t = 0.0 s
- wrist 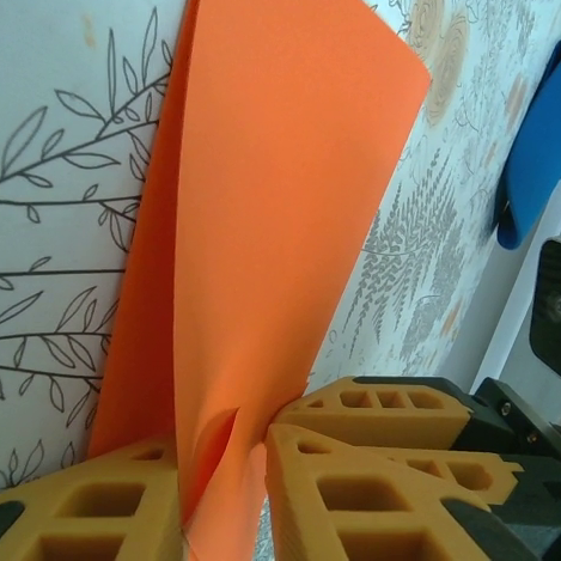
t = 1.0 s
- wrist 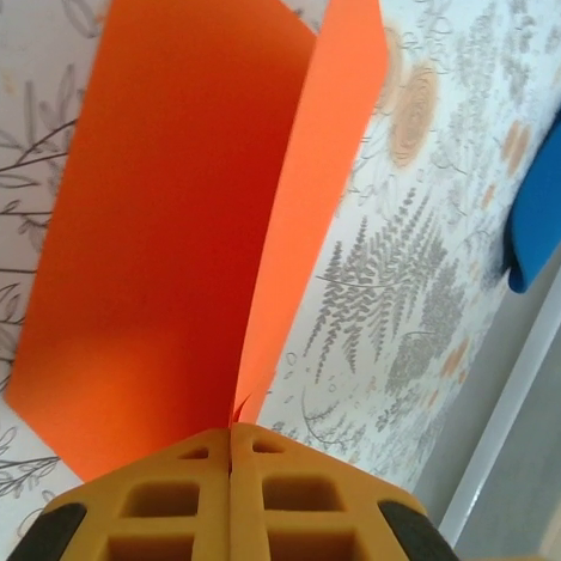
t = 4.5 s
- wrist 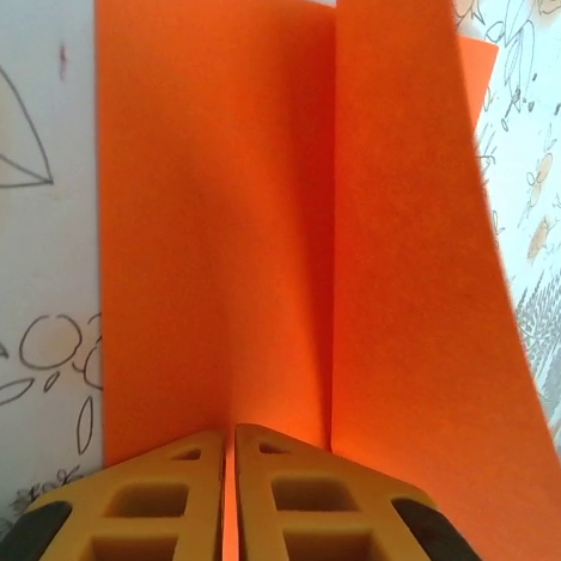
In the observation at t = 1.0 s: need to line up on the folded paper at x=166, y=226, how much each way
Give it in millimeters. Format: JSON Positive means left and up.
{"left_mm": 13, "up_mm": 40}

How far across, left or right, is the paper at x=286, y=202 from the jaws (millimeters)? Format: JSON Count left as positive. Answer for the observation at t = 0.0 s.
{"left_mm": -12}

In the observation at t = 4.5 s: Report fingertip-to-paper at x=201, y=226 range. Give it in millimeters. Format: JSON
{"value_mm": 48}

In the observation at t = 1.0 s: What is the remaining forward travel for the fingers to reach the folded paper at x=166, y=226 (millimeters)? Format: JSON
{"value_mm": 20}

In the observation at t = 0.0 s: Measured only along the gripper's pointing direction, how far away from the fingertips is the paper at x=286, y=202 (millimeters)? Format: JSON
{"value_mm": 28}

